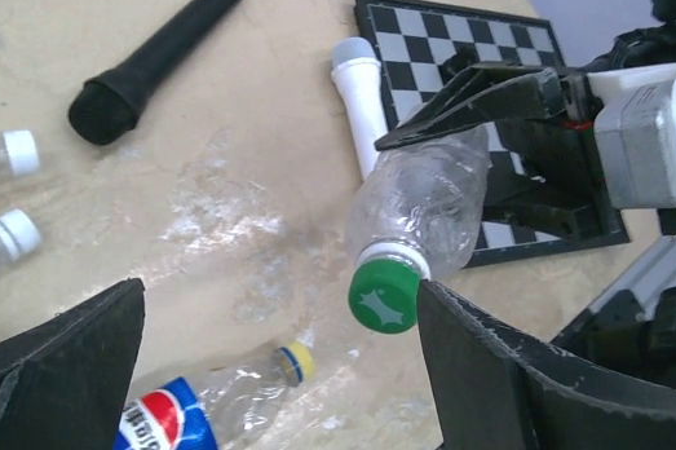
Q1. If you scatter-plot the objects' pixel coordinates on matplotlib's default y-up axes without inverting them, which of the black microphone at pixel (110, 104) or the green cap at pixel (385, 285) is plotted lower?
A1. the black microphone

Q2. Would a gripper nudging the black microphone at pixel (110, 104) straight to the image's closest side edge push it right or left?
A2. left

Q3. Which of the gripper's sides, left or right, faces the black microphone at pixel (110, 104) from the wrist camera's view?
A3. left

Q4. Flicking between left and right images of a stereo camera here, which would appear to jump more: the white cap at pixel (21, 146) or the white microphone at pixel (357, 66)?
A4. the white cap

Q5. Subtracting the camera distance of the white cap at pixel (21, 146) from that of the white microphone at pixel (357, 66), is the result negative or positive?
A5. positive

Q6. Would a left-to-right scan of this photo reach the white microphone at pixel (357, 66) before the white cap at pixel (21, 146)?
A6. no

